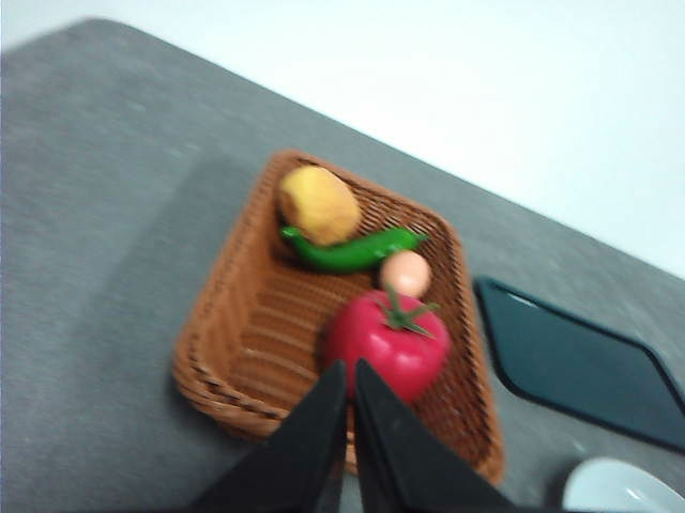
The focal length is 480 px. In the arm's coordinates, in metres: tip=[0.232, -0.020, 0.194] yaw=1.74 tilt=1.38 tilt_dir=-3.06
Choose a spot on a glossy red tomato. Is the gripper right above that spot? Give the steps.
Glossy red tomato: pixel (385, 340)
Spot straight below the gripper: below the picture
Offset right in the picture ≈ 0.064 m
Offset up in the picture ≈ 0.134 m
Picture right, in the arm's axes = (cos(yaw), sin(yaw)) = (cos(1.74), sin(1.74)) = (-0.168, 0.986)
Picture up, in the arm's axes = (-sin(yaw), cos(yaw)) = (-0.986, -0.168)
Move = offset right × picture right + offset up × picture up = 0.064 × (-0.168, 0.986) + 0.134 × (-0.986, -0.168) = (-0.143, 0.041) m
New position = tip + move = (0.232, -0.020) + (-0.143, 0.041) = (0.089, 0.021) m
Distance to move = √((-0.143)² + 0.041²) = 0.149 m
Lined up (within 0.02 m)? 0.149 ≥ 0.02, so no
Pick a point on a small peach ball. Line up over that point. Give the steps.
Small peach ball: pixel (406, 274)
Spot straight below the gripper: below the picture
Offset right in the picture ≈ 0.102 m
Offset up in the picture ≈ 0.254 m
Picture right, in the arm's axes = (cos(yaw), sin(yaw)) = (cos(1.74), sin(1.74)) = (-0.168, 0.986)
Picture up, in the arm's axes = (-sin(yaw), cos(yaw)) = (-0.986, -0.168)
Move = offset right × picture right + offset up × picture up = 0.102 × (-0.168, 0.986) + 0.254 × (-0.986, -0.168) = (-0.268, 0.058) m
New position = tip + move = (0.232, -0.020) + (-0.268, 0.058) = (-0.036, 0.038) m
Distance to move = √((-0.268)² + 0.058²) = 0.274 m
Already lined up (within 0.02 m)? 0.274 ≥ 0.02, so no
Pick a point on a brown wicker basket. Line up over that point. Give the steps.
Brown wicker basket: pixel (230, 342)
Spot straight below the gripper: below the picture
Offset right in the picture ≈ -0.020 m
Offset up in the picture ≈ 0.148 m
Picture right, in the arm's axes = (cos(yaw), sin(yaw)) = (cos(1.74), sin(1.74)) = (-0.168, 0.986)
Picture up, in the arm's axes = (-sin(yaw), cos(yaw)) = (-0.986, -0.168)
Move = offset right × picture right + offset up × picture up = -0.020 × (-0.168, 0.986) + 0.148 × (-0.986, -0.168) = (-0.143, -0.045) m
New position = tip + move = (0.232, -0.020) + (-0.143, -0.045) = (0.089, -0.065) m
Distance to move = √((-0.143)² + (-0.045)²) = 0.150 m
Already lined up (within 0.02 m)? 0.150 ≥ 0.02, so no
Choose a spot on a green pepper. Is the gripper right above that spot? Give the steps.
Green pepper: pixel (352, 249)
Spot straight below the gripper: below the picture
Offset right in the picture ≈ 0.055 m
Offset up in the picture ≈ 0.274 m
Picture right, in the arm's axes = (cos(yaw), sin(yaw)) = (cos(1.74), sin(1.74)) = (-0.168, 0.986)
Picture up, in the arm's axes = (-sin(yaw), cos(yaw)) = (-0.986, -0.168)
Move = offset right × picture right + offset up × picture up = 0.055 × (-0.168, 0.986) + 0.274 × (-0.986, -0.168) = (-0.279, 0.008) m
New position = tip + move = (0.232, -0.020) + (-0.279, 0.008) = (-0.047, -0.012) m
Distance to move = √((-0.279)² + 0.008²) = 0.279 m
Lined up (within 0.02 m)? 0.279 ≥ 0.02, so no
